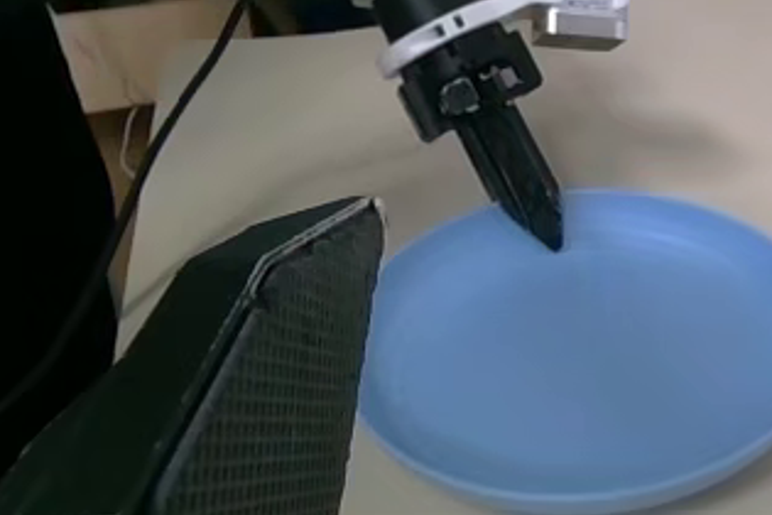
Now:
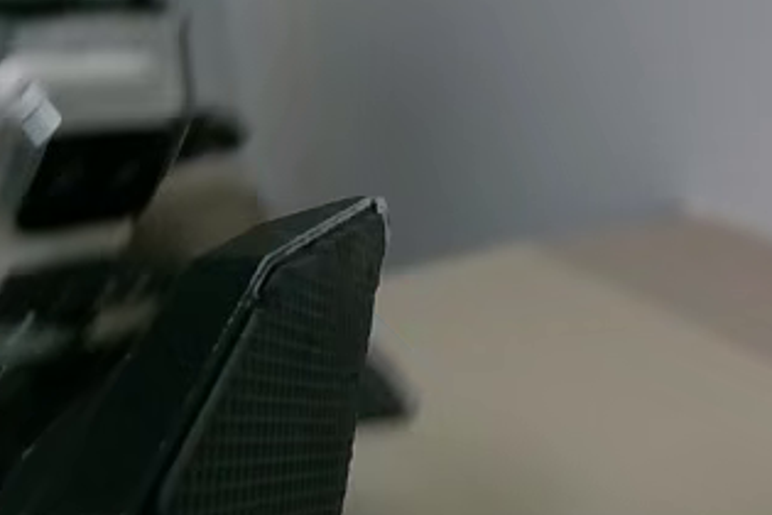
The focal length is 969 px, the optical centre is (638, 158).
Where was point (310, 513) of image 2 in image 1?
on the gripper
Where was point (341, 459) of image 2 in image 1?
on the gripper
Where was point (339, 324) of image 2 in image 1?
on the gripper
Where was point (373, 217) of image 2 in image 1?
on the gripper
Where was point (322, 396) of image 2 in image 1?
on the gripper
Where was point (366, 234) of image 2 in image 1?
on the gripper
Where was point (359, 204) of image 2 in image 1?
on the gripper
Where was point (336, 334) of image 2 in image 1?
on the gripper
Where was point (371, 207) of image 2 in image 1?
on the gripper
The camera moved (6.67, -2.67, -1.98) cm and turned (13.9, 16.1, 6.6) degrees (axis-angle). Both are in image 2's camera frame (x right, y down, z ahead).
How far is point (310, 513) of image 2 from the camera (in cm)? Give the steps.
Match in image 1: it moves with the camera, so can't triangulate
Depth by eye ≈ 7.8 cm
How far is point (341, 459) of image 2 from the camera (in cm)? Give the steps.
Match in image 1: it moves with the camera, so can't triangulate
Depth by eye ≈ 8.8 cm
